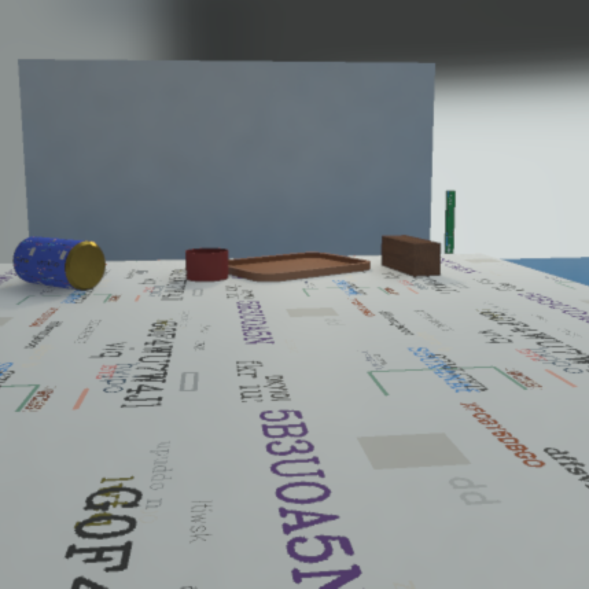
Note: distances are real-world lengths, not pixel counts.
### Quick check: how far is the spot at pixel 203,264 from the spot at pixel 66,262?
Around 19 cm.

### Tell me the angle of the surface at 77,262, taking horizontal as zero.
Around 89 deg.

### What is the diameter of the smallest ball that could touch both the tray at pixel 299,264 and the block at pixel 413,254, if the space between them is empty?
Around 3 cm.

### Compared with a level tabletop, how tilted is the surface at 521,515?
Around 0 deg.

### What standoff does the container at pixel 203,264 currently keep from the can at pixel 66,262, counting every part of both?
Around 11 cm.

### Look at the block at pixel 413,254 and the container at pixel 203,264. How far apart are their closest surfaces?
Around 26 cm.

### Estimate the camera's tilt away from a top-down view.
Around 79 deg.

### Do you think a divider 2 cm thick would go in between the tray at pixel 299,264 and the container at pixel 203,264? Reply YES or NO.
NO.

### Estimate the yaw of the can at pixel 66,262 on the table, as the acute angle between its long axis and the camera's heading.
Around 57 deg.

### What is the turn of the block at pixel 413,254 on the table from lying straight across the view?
Around 74 deg.

